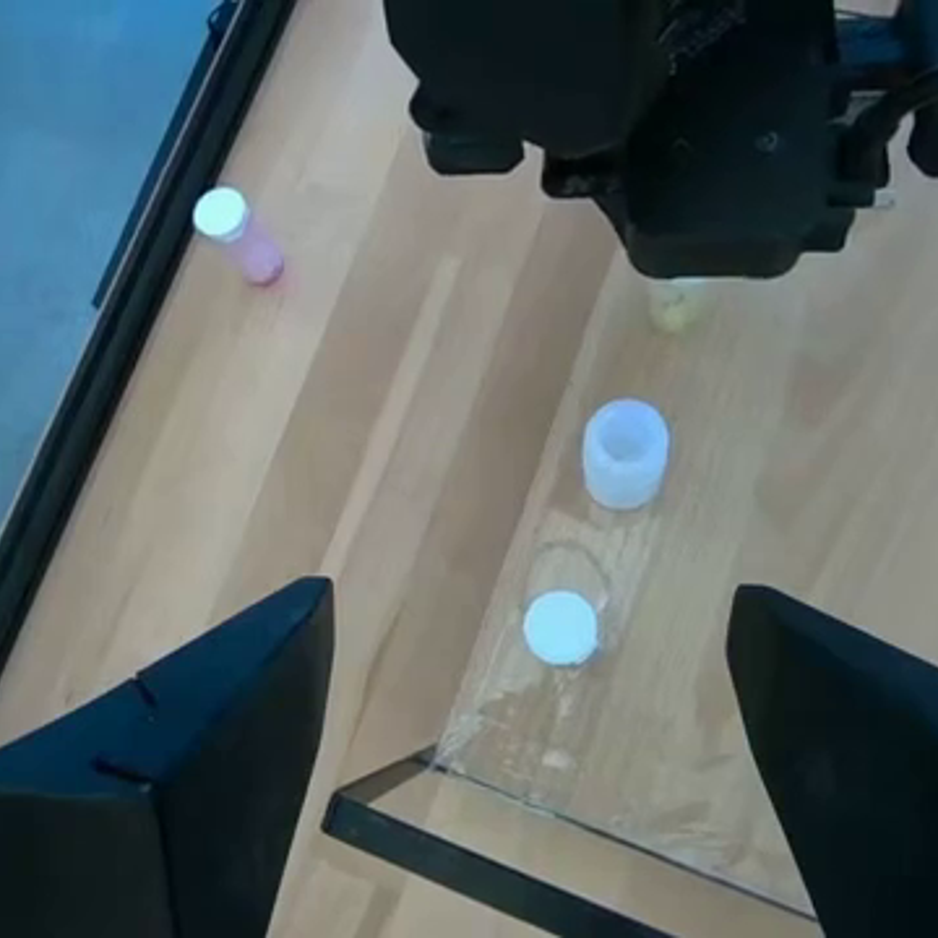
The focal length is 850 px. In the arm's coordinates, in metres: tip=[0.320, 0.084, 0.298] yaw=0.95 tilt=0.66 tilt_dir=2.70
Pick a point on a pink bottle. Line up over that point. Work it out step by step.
Pink bottle: pixel (227, 225)
Spot straight below the gripper: (570, 700)
Error right in the picture: about -0.160 m
Error up in the picture: about 0.230 m
Picture right, in the arm's axes = (cos(yaw), sin(yaw)) = (cos(0.95), sin(0.95)) = (0.582, 0.813)
Picture up, in the arm's axes = (-sin(yaw), cos(yaw)) = (-0.813, 0.582)
Move = error right * picture right + error up * picture up = -0.160 * (0.582, 0.813) + 0.230 * (-0.813, 0.582) = (-0.280, 0.004) m
Target = tip + move = (0.320, 0.084) + (-0.280, 0.004) = (0.040, 0.088) m
Length of the move = sqrt((-0.280)^2 + 0.004^2) = 0.280 m
Lined up already (within 0.02 m)? 0.280 >= 0.02, so no
